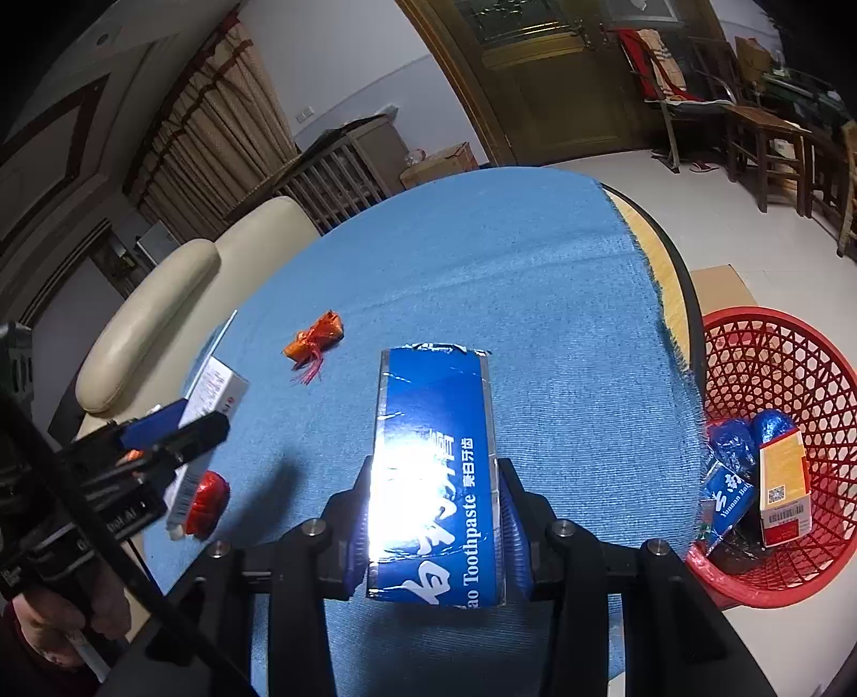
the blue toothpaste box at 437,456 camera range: 10.0 cm.
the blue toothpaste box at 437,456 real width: 3.8 cm.
